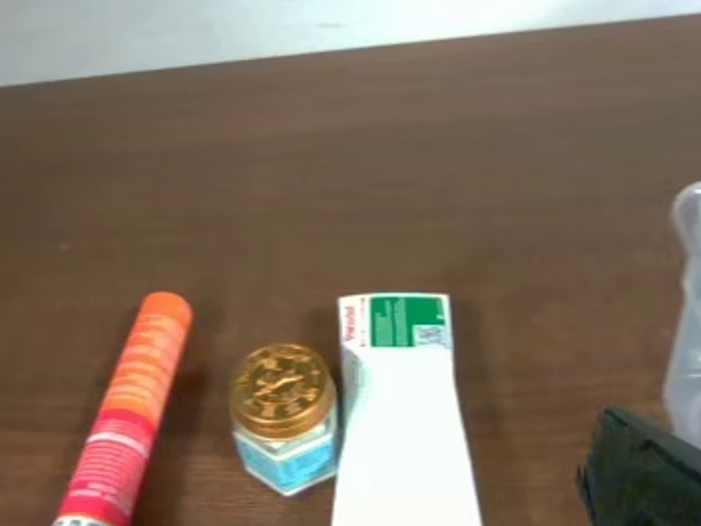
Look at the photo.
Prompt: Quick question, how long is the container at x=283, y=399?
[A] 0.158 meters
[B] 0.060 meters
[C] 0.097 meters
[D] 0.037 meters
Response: B

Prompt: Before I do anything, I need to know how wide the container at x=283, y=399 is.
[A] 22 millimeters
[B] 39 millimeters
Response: B

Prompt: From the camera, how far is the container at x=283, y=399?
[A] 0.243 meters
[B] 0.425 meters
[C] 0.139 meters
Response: A

